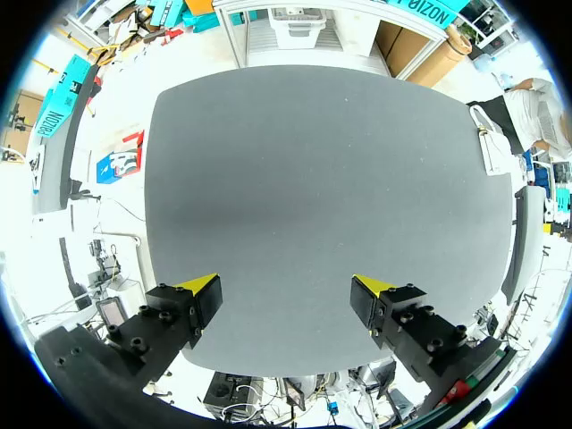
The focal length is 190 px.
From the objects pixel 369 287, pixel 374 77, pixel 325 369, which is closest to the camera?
pixel 369 287

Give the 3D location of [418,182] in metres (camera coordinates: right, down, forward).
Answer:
(0.270, -0.061, 0.312)

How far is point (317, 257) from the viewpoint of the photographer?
0.319m

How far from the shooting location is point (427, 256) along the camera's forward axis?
0.318m

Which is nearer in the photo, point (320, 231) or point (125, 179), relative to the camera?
point (320, 231)

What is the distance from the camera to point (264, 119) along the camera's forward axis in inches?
12.14

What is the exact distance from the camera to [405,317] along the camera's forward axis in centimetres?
5.5

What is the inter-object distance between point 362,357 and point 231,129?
0.578 meters

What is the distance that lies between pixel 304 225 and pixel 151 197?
1.012ft

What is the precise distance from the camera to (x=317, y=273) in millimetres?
320

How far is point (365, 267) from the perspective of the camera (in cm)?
31.9

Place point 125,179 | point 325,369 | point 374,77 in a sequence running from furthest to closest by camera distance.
point 125,179
point 325,369
point 374,77

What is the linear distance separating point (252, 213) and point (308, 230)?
0.099 metres

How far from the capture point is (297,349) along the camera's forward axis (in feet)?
1.077

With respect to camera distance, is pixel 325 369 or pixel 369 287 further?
pixel 325 369

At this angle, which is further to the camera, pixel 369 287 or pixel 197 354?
pixel 197 354

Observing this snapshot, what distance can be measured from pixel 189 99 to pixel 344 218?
15.28 inches

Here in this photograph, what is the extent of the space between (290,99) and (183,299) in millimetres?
349

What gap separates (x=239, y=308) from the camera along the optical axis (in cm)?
32.4

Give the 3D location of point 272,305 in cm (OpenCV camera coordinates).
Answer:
(-2.5, 17.2, 32.3)

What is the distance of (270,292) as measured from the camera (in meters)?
0.322

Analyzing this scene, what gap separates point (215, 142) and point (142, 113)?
4.536ft

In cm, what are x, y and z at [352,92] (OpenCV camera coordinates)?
(13.3, -24.0, 30.5)
